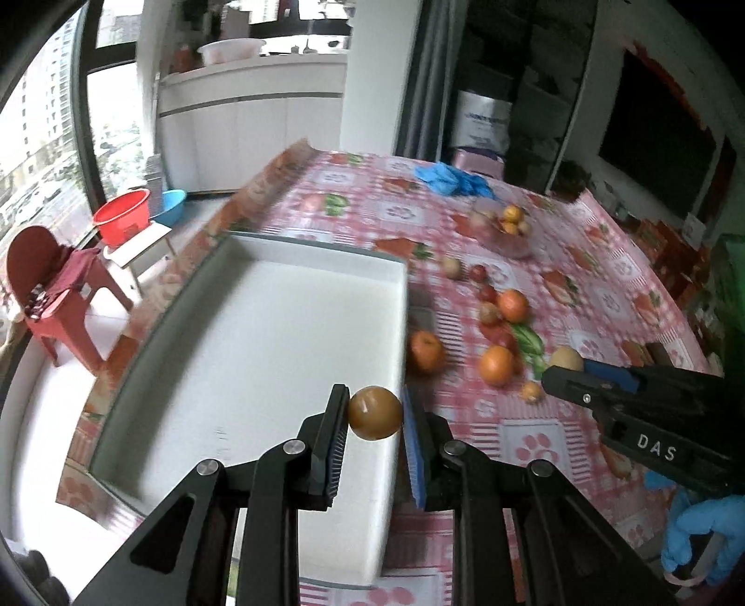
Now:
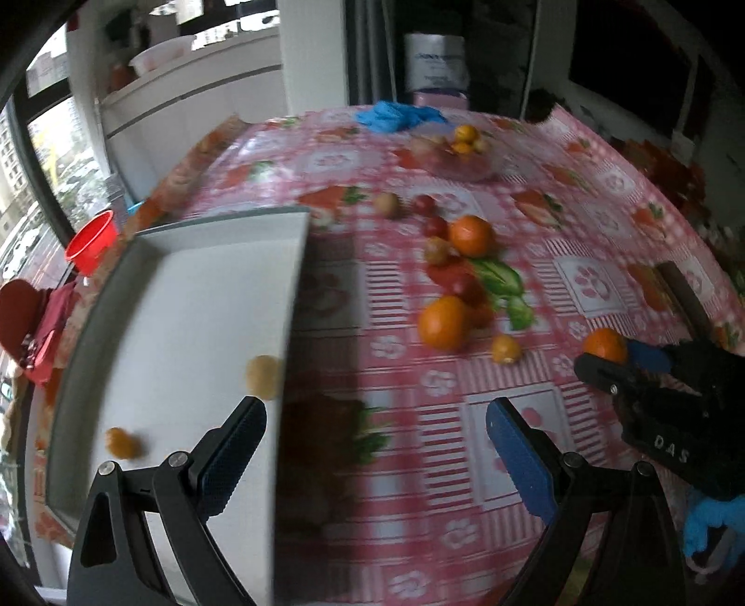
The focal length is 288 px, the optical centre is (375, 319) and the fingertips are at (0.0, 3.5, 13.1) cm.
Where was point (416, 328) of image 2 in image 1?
[471, 368]
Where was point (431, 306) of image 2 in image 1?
[486, 353]
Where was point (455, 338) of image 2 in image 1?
[506, 377]
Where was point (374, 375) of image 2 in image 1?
[442, 397]
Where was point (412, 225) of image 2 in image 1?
[468, 288]
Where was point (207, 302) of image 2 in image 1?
[305, 317]
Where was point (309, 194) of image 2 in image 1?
[384, 240]
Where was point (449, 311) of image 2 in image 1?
[502, 359]
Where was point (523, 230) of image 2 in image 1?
[547, 305]
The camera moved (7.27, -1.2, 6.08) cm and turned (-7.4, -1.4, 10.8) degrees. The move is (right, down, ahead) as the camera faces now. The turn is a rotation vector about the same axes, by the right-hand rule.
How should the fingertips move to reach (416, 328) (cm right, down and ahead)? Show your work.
Match in image 1: (471, 368)
Lens distortion: too large to triangulate
Depth ≈ 19.8 cm
Right of the camera = (x − centre x) × depth ÷ focal length = (416 − 375) × 19.8 ÷ 288 = 2.8 cm
Down from the camera = (y − centre y) × depth ÷ focal length = (328 − 319) × 19.8 ÷ 288 = 0.6 cm
Offset = (right, down, depth) − fingertips = (2.8, 0.6, 19.8) − (0.0, 3.5, 13.1) = (2.8, -2.9, 6.7) cm
Would closing now pinch that exact spot? no
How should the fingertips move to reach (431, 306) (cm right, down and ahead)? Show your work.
Match in image 1: (486, 353)
Lens distortion: too large to triangulate
Depth ≈ 17.6 cm
Right of the camera = (x − centre x) × depth ÷ focal length = (431 − 375) × 17.6 ÷ 288 = 3.4 cm
Down from the camera = (y − centre y) × depth ÷ focal length = (306 − 319) × 17.6 ÷ 288 = -0.8 cm
Offset = (right, down, depth) − fingertips = (3.4, -0.8, 17.6) − (0.0, 3.5, 13.1) = (3.4, -4.3, 4.5) cm
Would closing now pinch that exact spot? no
